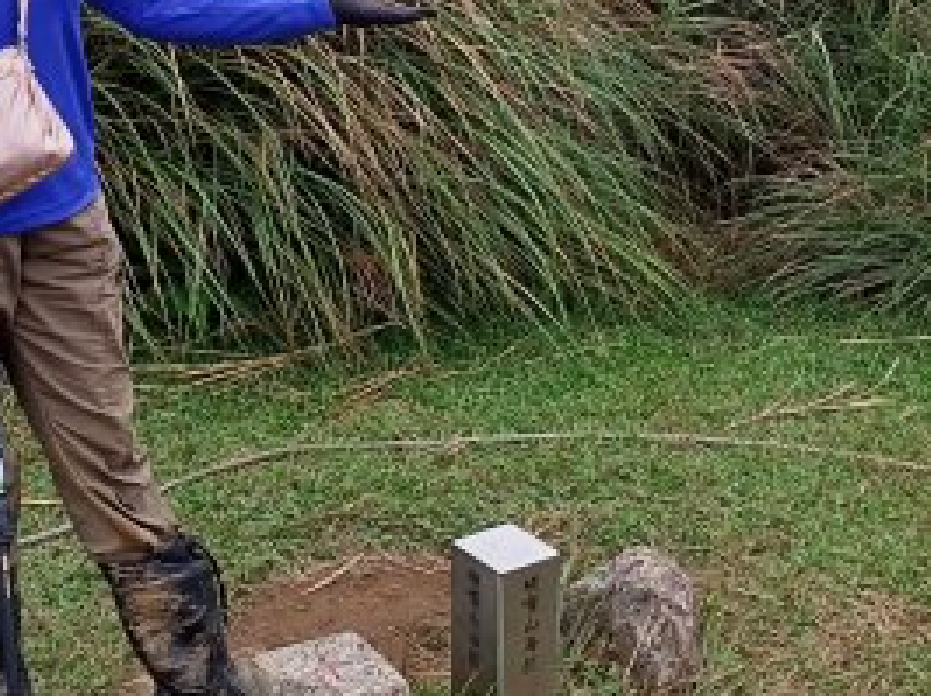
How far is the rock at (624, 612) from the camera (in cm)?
271.9
